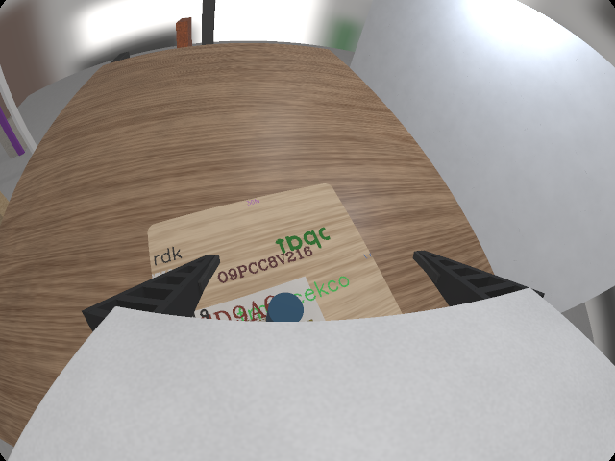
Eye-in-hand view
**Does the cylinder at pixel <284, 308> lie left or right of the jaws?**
Left, I think.

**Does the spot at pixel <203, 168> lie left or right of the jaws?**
Left, I think.

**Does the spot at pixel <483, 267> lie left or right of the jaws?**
Right, I think.

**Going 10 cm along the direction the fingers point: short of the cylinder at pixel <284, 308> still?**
No

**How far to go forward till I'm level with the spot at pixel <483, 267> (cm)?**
18.1 cm.

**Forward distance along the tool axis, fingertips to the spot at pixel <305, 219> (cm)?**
19.6 cm more.

